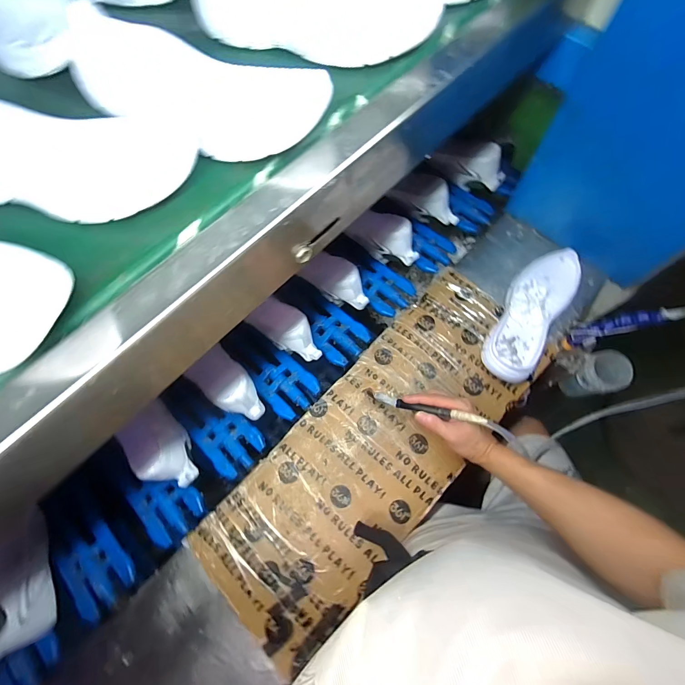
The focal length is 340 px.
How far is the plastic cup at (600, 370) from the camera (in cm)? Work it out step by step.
Endpoints: (557, 380), (634, 377)
Physical span ≈ 15.2 cm
Span in the image = sqrt((634 - 557)^2 + (380 - 377)^2) = 77 px
Distance from the camera = focal length * physical span / span in the image = 340 * 15.2 / 77 = 67.1 cm
